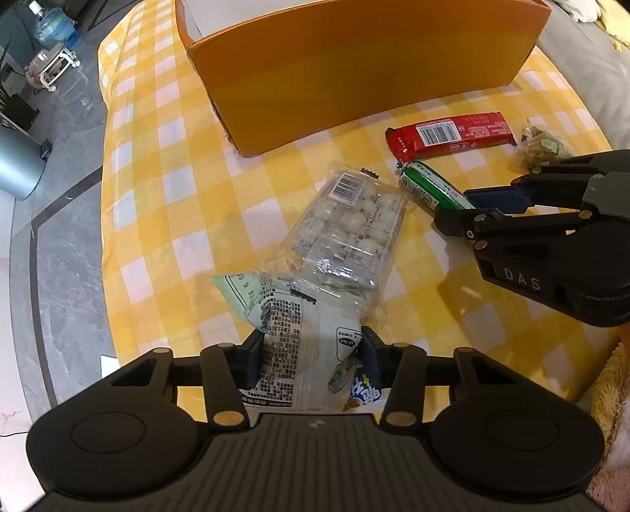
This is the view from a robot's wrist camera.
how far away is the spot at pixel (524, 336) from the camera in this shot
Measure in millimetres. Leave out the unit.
170
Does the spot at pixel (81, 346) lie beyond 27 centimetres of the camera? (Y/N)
Y
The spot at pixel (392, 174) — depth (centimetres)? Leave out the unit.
20.1
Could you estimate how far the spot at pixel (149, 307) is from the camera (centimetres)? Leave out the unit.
19.2
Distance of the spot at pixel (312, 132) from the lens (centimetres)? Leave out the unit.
20.9
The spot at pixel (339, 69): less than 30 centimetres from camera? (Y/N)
Y
